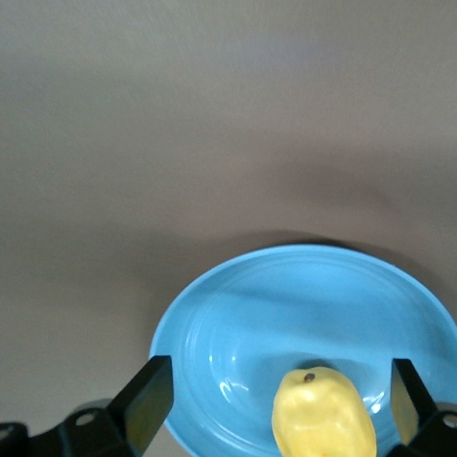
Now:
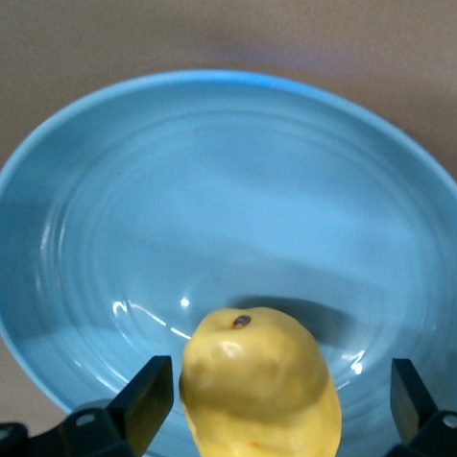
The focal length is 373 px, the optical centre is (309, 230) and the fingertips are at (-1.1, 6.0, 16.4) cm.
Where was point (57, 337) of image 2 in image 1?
[186, 410]
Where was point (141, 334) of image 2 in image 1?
[239, 400]
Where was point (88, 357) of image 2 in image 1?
[207, 420]
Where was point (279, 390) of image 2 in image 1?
[339, 418]
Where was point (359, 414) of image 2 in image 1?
[385, 437]
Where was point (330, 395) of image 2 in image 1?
[367, 419]
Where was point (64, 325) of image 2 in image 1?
[190, 402]
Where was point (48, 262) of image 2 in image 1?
[182, 361]
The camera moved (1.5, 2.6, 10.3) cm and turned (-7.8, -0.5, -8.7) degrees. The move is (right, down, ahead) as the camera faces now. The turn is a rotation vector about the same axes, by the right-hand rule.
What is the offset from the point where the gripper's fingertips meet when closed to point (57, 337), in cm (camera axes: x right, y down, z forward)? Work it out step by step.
Match in image 1: (186, 410)
Lens distortion: small
With the camera's turn undone = (186, 410) rotated by (7.8, 0.5, 8.7) degrees = (175, 332)
Parallax in x = 175 - 57 = 118 px
Pixels from centre = 175 - 309 = -134 px
Depth = (focal length · move right - pixels from centre · move ahead) / parallax = (373 · 1.5 - (-134) · 10.3) / 118 = (559.5 - (-1380.2)) / 118 = 1939.7 / 118 = 16.4 cm
Right of the camera ≈ -11.3 cm
Down from the camera ≈ 4.8 cm
Offset = (right, down, depth) - fingertips = (-11.3, 4.8, 16.4) - (-1.1, 6.0, 16.4) = (-10.2, -1.2, 0.0) cm
Between the fingers? no
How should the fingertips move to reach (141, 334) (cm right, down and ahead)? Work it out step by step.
Match in image 1: (239, 400)
Lens distortion: small
With the camera's turn undone = (239, 400) rotated by (7.8, 0.5, 8.7) degrees = (226, 330)
Parallax in x = 226 - 141 = 85 px
Pixels from centre = 226 - 309 = -83 px
Depth = (focal length · move right - pixels from centre · move ahead) / parallax = (373 · 1.5 - (-83) · 10.3) / 85 = (559.5 - (-854.9)) / 85 = 1414.4 / 85 = 16.6 cm
Right of the camera = (x - centre x) · depth / focal length = (141 - 309) · 16.6 / 373 = -7.5 cm
Down from the camera = (y - centre y) · depth / focal length = (334 - 230) · 16.6 / 373 = 4.6 cm
Offset = (right, down, depth) - fingertips = (-7.5, 4.6, 16.6) - (-1.1, 6.0, 16.4) = (-6.4, -1.4, 0.2) cm
Between the fingers? no
